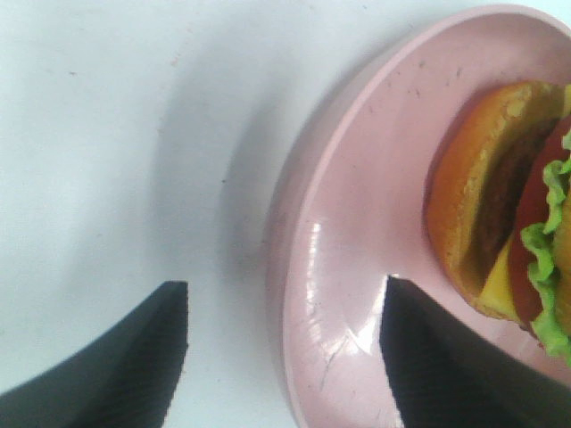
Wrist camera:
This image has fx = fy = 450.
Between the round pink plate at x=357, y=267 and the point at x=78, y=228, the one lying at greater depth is the round pink plate at x=357, y=267.
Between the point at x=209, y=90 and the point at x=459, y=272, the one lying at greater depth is the point at x=459, y=272.
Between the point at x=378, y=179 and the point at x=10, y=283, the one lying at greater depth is the point at x=378, y=179.
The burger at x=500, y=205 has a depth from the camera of 167 mm.
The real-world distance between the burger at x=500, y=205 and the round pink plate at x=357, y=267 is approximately 60 mm.
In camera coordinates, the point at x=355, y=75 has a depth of 179 mm.
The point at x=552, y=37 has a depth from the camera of 184 mm.
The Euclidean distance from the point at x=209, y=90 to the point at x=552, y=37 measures 143 mm.
